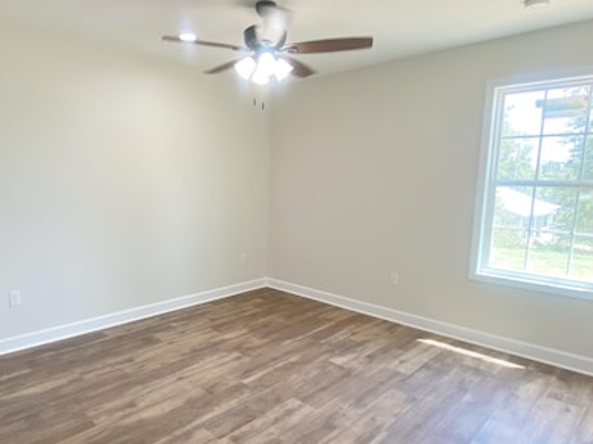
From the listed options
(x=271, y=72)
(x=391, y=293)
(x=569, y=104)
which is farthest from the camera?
(x=391, y=293)

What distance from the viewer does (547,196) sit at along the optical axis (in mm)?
3641

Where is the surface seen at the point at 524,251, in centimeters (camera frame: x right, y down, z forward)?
(186, 26, 377)

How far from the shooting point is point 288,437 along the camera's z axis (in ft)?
7.60

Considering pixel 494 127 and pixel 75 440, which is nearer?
pixel 75 440

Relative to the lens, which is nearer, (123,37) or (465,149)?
(123,37)

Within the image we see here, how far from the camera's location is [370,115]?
4.43 m

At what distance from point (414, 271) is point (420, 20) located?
225cm

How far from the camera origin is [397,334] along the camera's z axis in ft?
13.2

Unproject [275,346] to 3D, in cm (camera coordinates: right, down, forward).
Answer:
(-21, 110, 352)

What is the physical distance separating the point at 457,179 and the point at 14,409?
3.95m

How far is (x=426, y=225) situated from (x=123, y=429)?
3.19m

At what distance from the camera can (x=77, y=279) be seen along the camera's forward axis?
3421 mm

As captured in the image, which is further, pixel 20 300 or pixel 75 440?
pixel 20 300

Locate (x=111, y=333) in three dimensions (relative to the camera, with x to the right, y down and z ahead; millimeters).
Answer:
(-1761, 1051, 3551)

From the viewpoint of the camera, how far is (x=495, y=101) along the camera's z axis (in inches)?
148

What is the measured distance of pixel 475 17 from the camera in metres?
3.19

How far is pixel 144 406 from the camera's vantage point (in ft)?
8.02

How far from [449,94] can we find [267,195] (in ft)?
7.72

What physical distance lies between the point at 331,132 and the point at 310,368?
8.70ft

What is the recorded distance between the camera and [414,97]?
4158 mm

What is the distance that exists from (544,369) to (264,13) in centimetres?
340

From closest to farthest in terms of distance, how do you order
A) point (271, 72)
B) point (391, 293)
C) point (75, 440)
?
point (75, 440) → point (271, 72) → point (391, 293)
